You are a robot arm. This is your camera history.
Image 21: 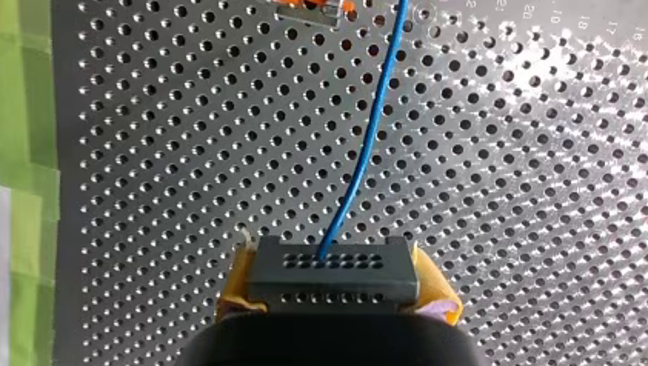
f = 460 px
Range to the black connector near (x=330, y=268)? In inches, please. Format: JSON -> {"answer_in": 4.5}
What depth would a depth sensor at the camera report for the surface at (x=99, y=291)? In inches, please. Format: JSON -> {"answer_in": 16.5}
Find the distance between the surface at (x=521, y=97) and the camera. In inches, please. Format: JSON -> {"answer_in": 13.6}
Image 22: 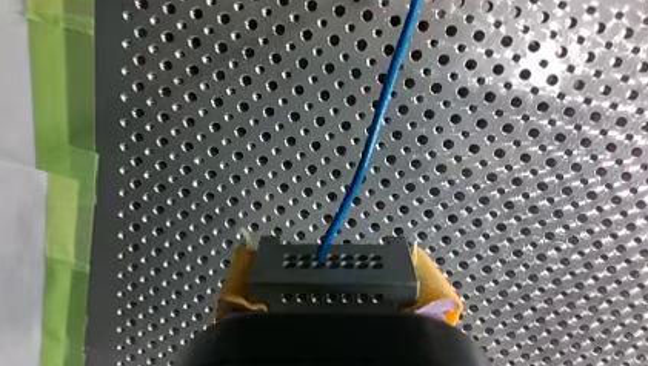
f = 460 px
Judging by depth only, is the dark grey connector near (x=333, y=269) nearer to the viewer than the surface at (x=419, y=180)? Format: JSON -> {"answer": true}
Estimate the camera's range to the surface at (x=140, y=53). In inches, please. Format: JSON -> {"answer_in": 13.7}
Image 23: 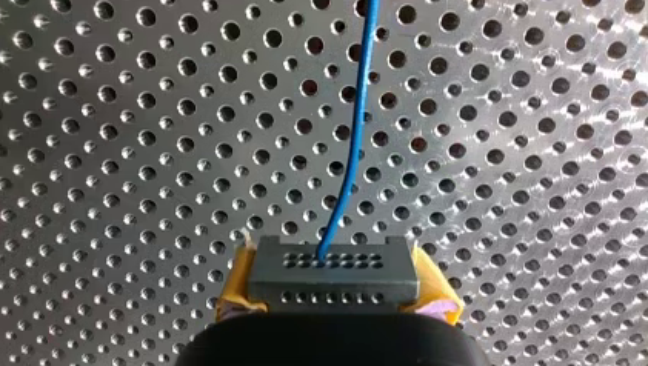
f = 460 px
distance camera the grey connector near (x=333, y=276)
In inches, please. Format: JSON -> {"answer_in": 4.4}
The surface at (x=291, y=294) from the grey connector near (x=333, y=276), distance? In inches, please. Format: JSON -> {"answer_in": 0.5}
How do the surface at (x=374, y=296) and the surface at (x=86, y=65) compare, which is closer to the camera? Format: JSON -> {"answer": "surface at (x=374, y=296)"}
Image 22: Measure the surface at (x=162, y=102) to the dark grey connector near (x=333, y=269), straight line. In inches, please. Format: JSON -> {"answer_in": 11.4}
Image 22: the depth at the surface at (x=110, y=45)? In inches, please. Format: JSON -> {"answer_in": 13.7}
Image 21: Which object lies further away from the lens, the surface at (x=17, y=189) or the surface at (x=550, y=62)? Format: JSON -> {"answer": "surface at (x=17, y=189)"}
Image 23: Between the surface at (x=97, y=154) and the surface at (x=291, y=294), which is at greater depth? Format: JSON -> {"answer": "surface at (x=97, y=154)"}
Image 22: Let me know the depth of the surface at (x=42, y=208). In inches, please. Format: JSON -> {"answer_in": 15.6}
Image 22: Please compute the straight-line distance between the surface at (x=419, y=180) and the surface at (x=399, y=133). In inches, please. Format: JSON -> {"answer_in": 1.6}
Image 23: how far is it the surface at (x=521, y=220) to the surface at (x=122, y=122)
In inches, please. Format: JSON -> {"answer_in": 8.6}
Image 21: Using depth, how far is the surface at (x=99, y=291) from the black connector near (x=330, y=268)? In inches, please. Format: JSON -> {"answer_in": 14.8}
